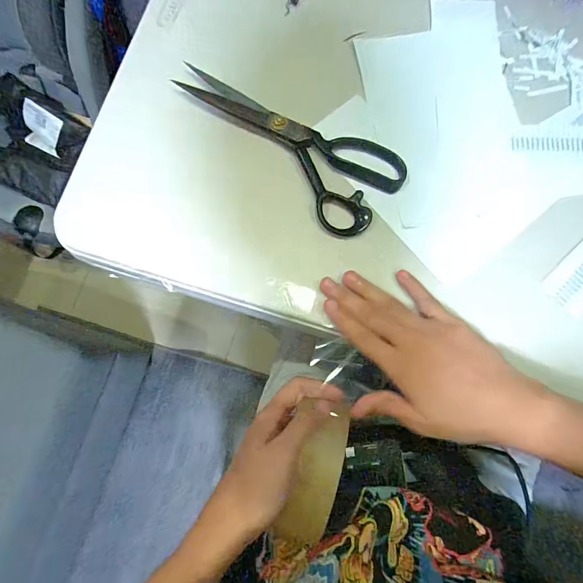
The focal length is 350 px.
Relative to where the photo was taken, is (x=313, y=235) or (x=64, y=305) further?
(x=64, y=305)

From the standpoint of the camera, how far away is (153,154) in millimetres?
362

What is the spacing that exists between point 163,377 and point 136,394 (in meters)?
0.082

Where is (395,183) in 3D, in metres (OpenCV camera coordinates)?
(0.103, -0.107, 0.343)

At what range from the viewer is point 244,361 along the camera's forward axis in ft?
3.441

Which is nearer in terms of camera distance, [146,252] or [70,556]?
[146,252]

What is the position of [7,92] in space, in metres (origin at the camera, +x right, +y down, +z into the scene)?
(-0.704, -0.493, 0.859)

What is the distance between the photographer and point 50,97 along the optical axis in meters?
0.897

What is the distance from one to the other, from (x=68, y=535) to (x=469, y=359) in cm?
101.5

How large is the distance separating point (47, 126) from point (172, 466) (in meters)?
0.964

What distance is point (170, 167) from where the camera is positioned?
36.6 cm

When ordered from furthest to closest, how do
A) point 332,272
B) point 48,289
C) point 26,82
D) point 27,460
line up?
point 48,289 > point 26,82 > point 27,460 > point 332,272

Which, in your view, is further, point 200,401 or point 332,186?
point 200,401

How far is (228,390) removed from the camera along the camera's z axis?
1053 mm

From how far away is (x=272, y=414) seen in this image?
1.001 feet

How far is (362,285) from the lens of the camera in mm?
316

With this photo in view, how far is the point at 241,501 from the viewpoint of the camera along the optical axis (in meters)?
0.249

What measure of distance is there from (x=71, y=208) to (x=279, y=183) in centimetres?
20.8

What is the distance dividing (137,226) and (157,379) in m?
0.755

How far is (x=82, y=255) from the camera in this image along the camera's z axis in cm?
34.3

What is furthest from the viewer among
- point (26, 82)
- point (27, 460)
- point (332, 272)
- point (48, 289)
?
point (48, 289)

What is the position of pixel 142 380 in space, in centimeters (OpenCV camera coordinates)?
(-42.1, 25.0, 97.6)

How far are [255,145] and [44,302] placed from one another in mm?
1064
